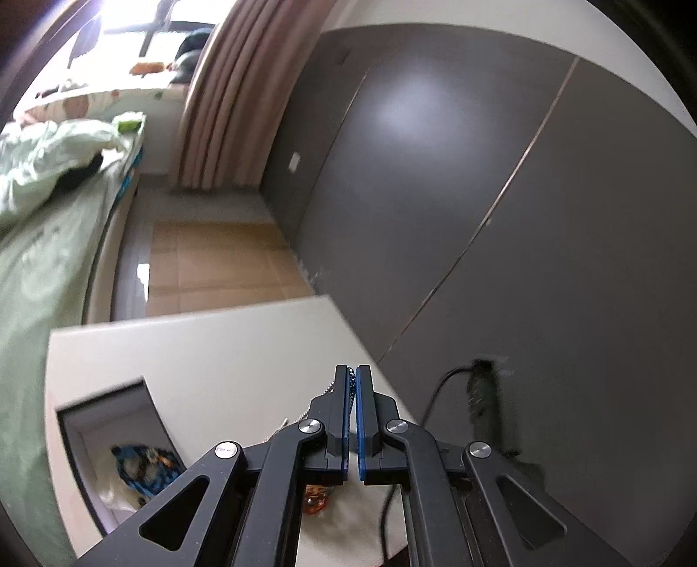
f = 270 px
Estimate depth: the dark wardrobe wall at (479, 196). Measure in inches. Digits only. 21.4
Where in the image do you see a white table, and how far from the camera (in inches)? (227, 349), 11.5 inches
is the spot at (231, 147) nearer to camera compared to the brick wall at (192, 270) not found
